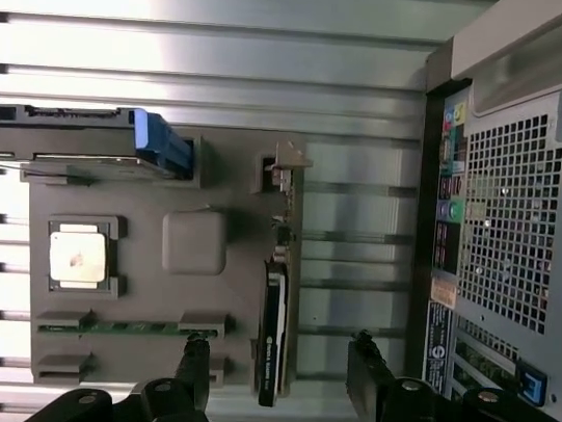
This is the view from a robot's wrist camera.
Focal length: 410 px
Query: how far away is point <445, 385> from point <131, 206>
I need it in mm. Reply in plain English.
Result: Around 292 mm.
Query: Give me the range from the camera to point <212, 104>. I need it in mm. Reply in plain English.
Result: Point <212, 104> sits about 330 mm away.
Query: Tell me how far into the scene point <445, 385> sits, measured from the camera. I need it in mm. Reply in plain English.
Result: Looks like 332 mm.
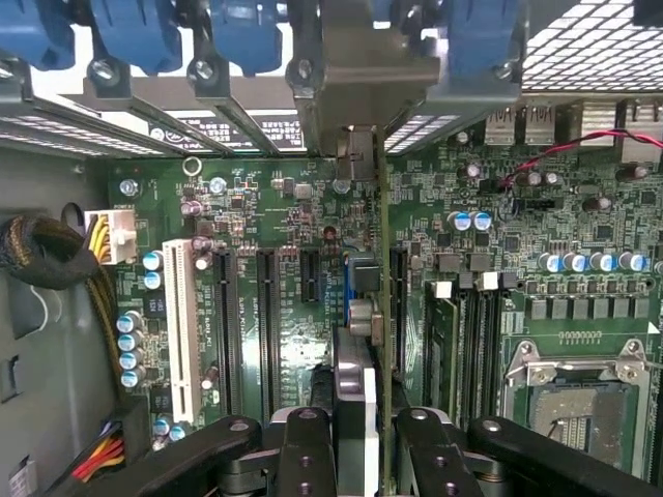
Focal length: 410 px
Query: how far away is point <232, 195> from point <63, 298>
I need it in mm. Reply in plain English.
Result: Around 84 mm.
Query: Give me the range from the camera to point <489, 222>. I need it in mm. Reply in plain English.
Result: Point <489, 222> sits about 188 mm away.
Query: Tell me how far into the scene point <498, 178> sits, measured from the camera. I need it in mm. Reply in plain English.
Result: Looks like 194 mm.
